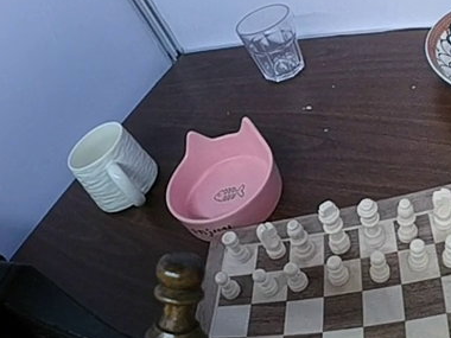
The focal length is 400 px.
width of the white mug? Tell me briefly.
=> It's about 0.093 metres across.
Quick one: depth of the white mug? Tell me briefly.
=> The depth is 0.485 metres.
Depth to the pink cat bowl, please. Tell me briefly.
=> About 0.459 metres.
